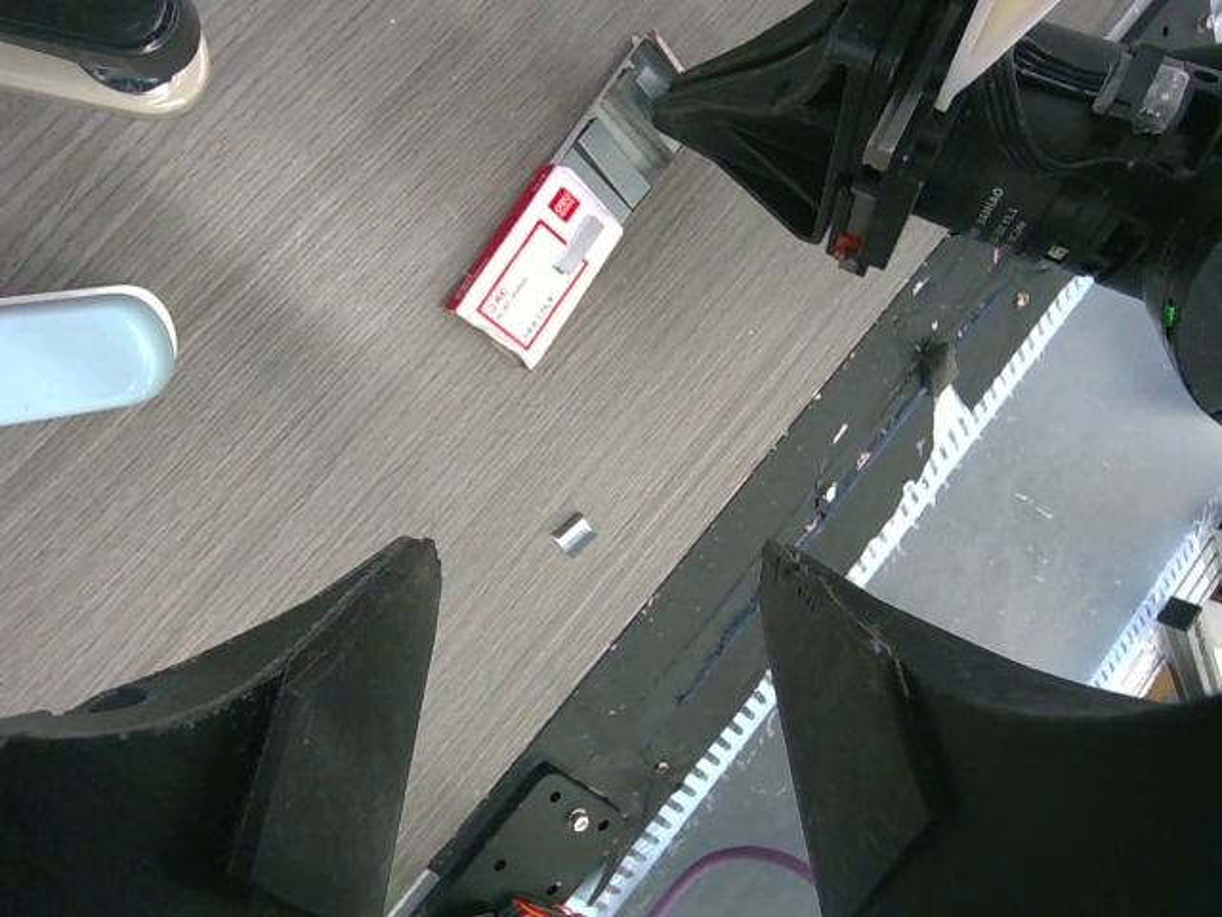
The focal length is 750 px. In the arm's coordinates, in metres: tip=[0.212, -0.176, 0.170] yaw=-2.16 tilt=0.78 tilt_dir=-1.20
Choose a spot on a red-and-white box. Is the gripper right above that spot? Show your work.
Red-and-white box: at (554, 243)
Going straight down, the gripper lands at: (391, 417)
Gap right in the image ≈ 0.062 m
Gap up in the image ≈ 0.063 m
Image right, in the arm's axes = (cos(yaw), sin(yaw)) = (cos(-2.16), sin(-2.16)) = (-0.556, -0.831)
Image up, in the arm's axes = (-sin(yaw), cos(yaw)) = (0.831, -0.556)
Move = gap right * image right + gap up * image up = 0.062 * (-0.556, -0.831) + 0.063 * (0.831, -0.556) = (0.018, -0.087) m
Goal = tip + move = (0.212, -0.176) + (0.018, -0.087) = (0.230, -0.263) m
Length of the move = sqrt(0.018^2 + (-0.087)^2) = 0.089 m
Lined up (within 0.02 m)? 0.089 >= 0.02, so no
